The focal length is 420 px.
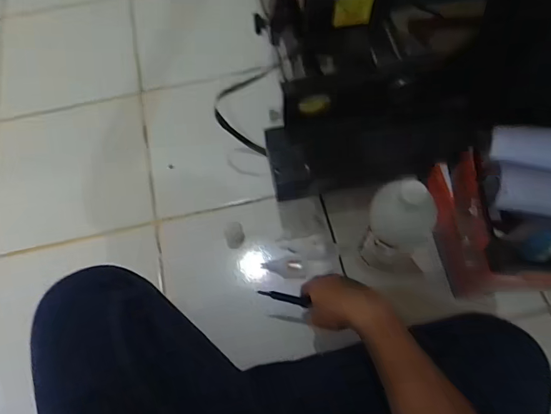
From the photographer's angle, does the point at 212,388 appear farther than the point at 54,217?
No

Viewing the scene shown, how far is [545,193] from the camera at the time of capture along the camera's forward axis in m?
0.71

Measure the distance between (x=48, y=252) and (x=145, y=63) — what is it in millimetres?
445

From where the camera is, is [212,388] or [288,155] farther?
[288,155]

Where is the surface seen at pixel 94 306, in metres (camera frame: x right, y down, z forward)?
(-0.197, 0.107, 0.455)

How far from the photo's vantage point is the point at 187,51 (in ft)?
3.17

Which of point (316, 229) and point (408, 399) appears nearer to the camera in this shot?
point (408, 399)

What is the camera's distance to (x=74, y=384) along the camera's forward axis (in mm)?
451

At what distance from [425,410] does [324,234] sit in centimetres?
34.3

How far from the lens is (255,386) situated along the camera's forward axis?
53.1 centimetres

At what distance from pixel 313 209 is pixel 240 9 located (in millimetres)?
564

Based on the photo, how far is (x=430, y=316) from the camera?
723mm

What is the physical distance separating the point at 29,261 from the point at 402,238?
0.64m

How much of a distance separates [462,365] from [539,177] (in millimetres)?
349

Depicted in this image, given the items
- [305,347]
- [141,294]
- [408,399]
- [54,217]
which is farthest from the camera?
[54,217]

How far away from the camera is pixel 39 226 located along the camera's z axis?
0.76m

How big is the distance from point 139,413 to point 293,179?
373 mm

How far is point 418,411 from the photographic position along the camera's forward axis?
17.24 inches

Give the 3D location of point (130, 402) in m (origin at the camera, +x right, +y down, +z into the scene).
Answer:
(-0.152, 0.205, 0.441)

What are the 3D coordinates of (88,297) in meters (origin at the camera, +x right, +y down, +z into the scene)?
(-0.204, 0.098, 0.457)

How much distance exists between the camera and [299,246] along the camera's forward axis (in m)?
0.69

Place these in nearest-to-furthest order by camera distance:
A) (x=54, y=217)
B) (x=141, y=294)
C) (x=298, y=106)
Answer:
(x=141, y=294) < (x=298, y=106) < (x=54, y=217)

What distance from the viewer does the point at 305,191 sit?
64.6cm
